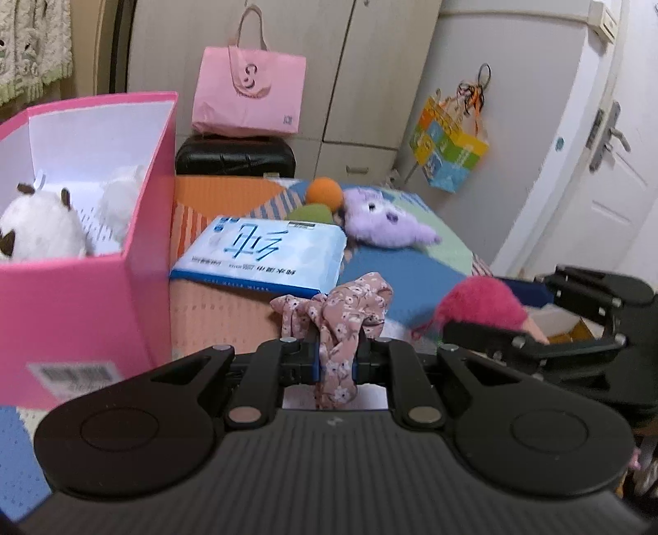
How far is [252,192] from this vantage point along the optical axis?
13.83 inches

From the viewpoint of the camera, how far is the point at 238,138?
0.847 metres

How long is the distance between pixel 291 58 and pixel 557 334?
164.9 cm

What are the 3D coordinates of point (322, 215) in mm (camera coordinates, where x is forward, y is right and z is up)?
(274, -9, 35)

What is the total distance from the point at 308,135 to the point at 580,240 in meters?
1.020

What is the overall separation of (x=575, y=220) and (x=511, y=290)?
2.654 feet

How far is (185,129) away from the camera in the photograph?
86.0 cm

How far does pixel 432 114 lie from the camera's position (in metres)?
0.860

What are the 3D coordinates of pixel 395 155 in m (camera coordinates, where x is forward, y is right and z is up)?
(1.228, 0.264, 0.414)

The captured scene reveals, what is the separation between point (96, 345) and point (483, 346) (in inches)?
7.07

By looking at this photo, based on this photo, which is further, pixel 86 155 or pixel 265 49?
pixel 265 49

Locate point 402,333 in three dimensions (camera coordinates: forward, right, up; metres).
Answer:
(0.227, 0.054, -0.061)

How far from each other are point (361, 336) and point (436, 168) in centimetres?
81.9

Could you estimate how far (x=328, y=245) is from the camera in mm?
225

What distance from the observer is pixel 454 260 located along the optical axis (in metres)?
0.334

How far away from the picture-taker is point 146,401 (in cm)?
5.6

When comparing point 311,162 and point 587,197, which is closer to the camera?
point 587,197

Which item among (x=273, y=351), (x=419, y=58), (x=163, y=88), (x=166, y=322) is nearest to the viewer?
(x=273, y=351)

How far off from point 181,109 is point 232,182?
686 mm

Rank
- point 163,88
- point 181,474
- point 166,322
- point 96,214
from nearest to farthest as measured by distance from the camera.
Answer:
point 181,474
point 166,322
point 96,214
point 163,88

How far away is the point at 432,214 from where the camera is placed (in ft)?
1.399

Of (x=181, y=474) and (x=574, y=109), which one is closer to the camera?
(x=181, y=474)

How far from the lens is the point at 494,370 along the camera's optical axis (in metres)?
0.078
